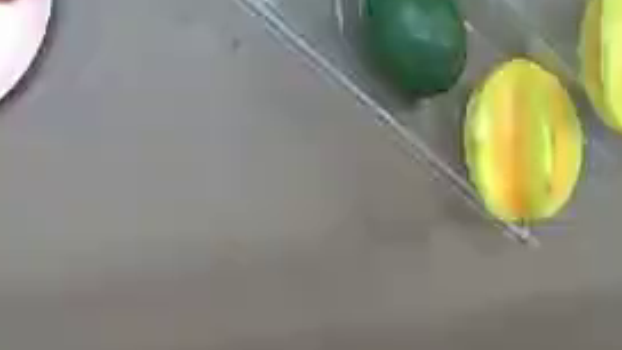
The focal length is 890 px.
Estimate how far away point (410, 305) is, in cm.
64.4
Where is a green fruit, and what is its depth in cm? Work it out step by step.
Position in the image: (415, 42)
Edge pixels: (365, 25), (461, 18)
Size in pixels = sqrt((461 - 365)**2 + (25 - 18)**2) = 96 px
True size ~ 5.7 cm
Distance from the camera = focal length * true size / size in pixels = 890 * 5.7 / 96 = 52.8 cm
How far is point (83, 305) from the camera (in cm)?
63.0
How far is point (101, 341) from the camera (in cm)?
63.5
